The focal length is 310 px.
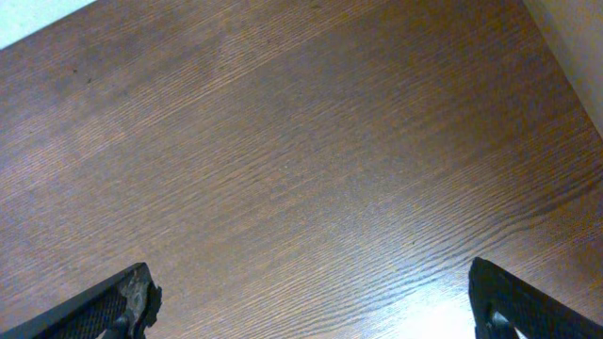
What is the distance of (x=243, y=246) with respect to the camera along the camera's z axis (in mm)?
308

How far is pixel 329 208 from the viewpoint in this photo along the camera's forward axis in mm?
308

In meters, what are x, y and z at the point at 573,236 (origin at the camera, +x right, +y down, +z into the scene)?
(0.270, 0.067, 0.298)

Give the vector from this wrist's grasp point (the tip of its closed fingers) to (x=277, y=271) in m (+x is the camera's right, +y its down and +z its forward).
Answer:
(-0.021, 0.068, 0.211)

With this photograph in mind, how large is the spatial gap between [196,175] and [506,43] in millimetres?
347

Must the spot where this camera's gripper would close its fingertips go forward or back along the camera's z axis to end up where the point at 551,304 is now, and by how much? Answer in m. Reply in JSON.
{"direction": "back", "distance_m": 0.028}

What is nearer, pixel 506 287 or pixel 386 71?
pixel 506 287

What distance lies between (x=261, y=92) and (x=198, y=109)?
68 millimetres

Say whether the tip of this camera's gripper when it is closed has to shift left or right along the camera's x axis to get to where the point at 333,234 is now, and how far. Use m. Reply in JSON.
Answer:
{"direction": "right", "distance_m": 0.035}

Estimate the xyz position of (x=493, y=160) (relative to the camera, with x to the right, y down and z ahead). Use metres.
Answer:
(0.195, -0.008, 0.305)

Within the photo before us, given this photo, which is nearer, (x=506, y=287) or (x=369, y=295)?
(x=506, y=287)

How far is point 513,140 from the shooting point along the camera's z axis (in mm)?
305

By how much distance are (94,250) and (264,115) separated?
223mm

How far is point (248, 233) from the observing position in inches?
12.14

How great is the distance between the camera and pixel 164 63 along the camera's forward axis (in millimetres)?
322

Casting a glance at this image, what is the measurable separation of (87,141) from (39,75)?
0.091 m

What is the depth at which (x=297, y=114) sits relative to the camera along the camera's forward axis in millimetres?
315

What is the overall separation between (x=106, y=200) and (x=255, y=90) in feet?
0.627

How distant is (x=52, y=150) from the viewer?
1.046 feet

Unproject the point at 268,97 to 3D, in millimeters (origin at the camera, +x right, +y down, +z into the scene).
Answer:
(-31, -74, 316)

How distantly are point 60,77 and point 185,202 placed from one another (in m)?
0.192

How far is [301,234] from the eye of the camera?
307 mm

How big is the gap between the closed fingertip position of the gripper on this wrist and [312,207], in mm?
214

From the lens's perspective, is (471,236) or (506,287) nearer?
(506,287)

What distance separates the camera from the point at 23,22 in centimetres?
31.7
